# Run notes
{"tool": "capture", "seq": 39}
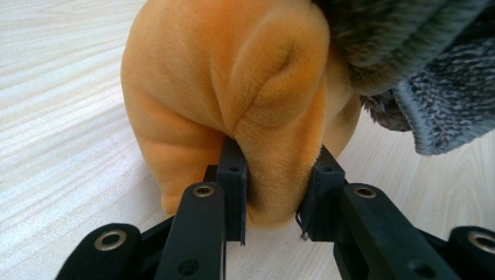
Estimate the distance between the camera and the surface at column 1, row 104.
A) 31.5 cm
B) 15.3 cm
B
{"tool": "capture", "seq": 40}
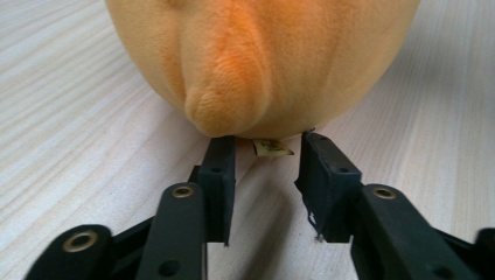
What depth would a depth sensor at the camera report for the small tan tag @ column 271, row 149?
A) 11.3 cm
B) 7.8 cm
A
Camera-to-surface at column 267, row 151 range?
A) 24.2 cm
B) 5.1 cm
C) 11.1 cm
C
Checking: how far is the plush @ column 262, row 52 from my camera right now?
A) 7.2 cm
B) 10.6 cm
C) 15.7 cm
A
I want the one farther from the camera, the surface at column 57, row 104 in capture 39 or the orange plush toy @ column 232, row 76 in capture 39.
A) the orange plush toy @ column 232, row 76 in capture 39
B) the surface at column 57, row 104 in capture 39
B
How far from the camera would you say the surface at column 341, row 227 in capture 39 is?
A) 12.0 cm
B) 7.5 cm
B
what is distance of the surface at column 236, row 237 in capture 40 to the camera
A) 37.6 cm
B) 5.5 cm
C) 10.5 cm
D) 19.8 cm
C
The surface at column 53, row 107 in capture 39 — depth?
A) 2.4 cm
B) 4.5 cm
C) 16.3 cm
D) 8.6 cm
C
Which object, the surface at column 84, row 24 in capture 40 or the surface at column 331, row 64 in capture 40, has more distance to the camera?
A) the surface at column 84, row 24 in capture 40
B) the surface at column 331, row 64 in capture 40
A
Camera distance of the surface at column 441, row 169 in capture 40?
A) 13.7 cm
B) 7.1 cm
A
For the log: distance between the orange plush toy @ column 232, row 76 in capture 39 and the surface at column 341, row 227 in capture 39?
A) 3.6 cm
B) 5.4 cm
B
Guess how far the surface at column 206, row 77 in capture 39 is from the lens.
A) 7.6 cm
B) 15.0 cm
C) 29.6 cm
A
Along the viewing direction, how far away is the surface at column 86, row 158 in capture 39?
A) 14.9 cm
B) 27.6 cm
A
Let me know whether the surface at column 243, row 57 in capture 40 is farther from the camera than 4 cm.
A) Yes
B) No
A
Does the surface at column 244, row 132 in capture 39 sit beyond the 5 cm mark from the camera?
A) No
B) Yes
B
